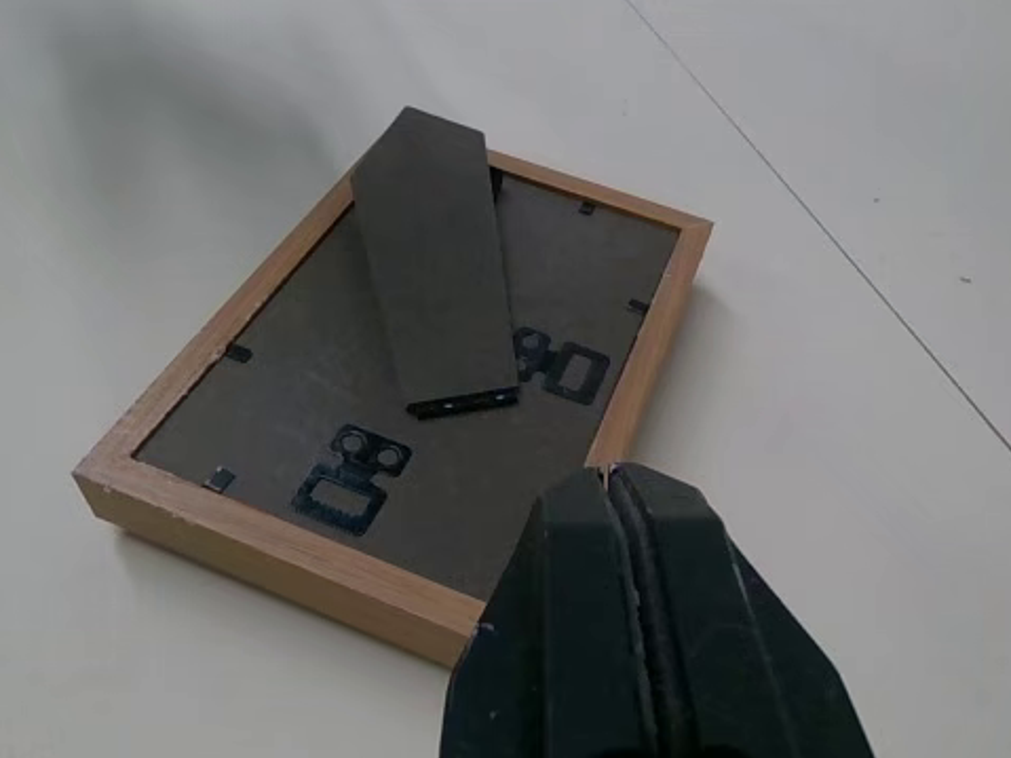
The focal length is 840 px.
> Tell me the width of the prop in the real world. In centimetres, please. Return JSON.
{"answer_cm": 3.9}
> What's the z-distance of the prop from the camera? In centimetres, please. Return JSON.
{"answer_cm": 23.8}
